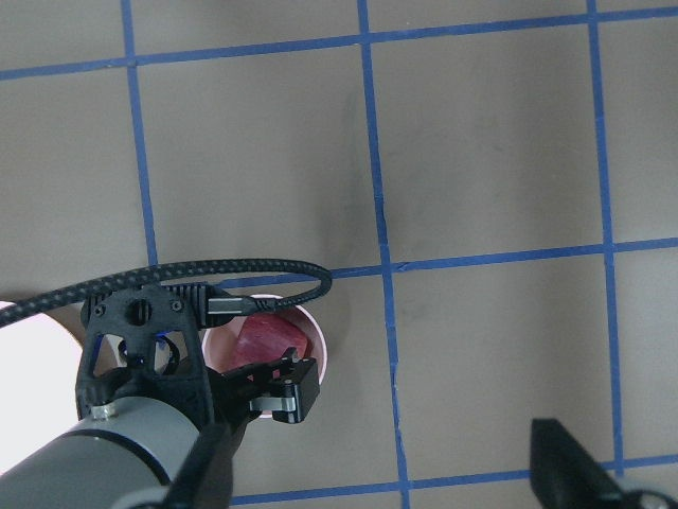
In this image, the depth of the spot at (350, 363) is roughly 0.525 m.
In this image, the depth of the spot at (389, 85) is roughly 0.504 m.
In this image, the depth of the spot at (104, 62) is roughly 0.502 m.
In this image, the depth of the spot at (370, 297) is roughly 0.520 m.
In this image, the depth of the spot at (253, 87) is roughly 0.504 m.
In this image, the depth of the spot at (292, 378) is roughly 0.346 m.
